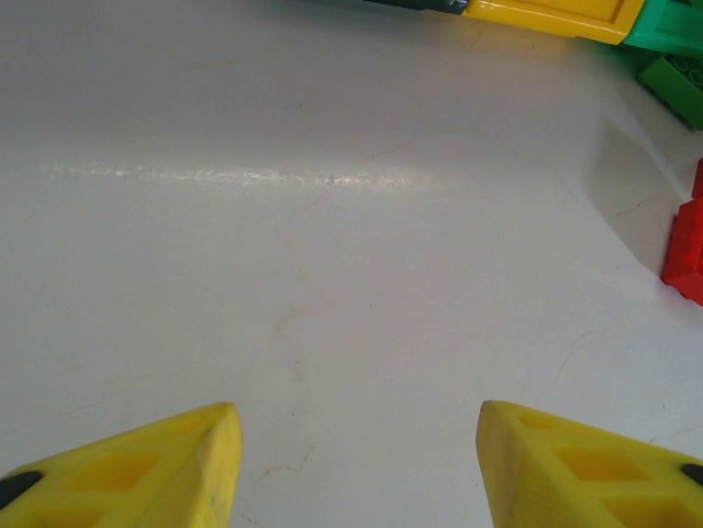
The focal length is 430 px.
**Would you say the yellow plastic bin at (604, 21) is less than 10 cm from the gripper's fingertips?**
no

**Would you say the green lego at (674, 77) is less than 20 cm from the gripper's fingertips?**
no

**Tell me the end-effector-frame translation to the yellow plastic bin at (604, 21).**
right by 15.9 cm, up by 9.3 cm and forward by 24.6 cm

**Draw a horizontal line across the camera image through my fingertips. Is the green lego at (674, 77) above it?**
yes

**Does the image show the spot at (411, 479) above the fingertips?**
no

